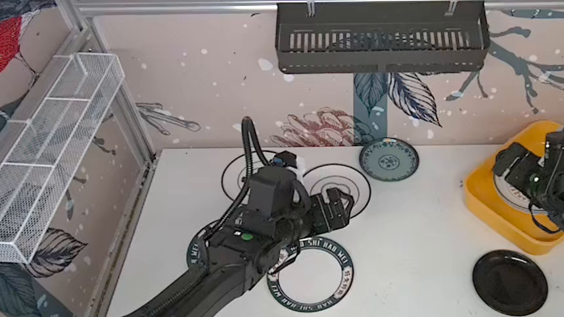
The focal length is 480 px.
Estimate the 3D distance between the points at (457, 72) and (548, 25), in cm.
21.2
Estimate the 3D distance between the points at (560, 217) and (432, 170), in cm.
54.2
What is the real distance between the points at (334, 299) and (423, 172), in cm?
42.1
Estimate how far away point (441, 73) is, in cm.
112.0
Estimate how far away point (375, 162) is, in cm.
120.0
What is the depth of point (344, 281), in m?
0.977
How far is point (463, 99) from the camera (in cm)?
116.5
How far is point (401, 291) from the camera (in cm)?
97.9
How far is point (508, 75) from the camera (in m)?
1.118
